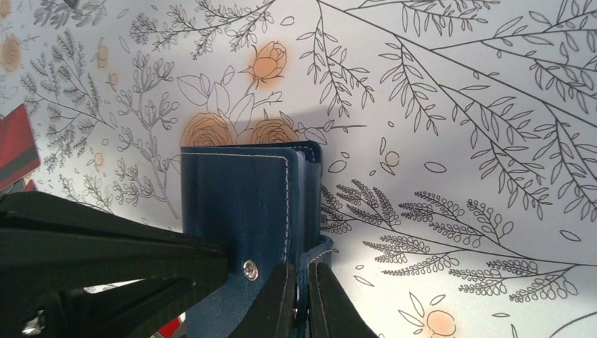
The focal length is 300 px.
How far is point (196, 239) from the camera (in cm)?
12.8
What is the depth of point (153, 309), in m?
0.117
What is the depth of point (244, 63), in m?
0.150
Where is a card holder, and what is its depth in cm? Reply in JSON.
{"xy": [249, 184], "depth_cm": 12.2}
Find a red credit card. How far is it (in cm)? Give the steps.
Position in the image: (19, 158)
Edge pixels: (20, 105), (20, 178)
Size in pixels = 178 − 105 = 73 px
True size ≈ 5.9 cm
Depth = focal length × true size ÷ size in pixels = 300 × 5.9 ÷ 73 = 24.2 cm
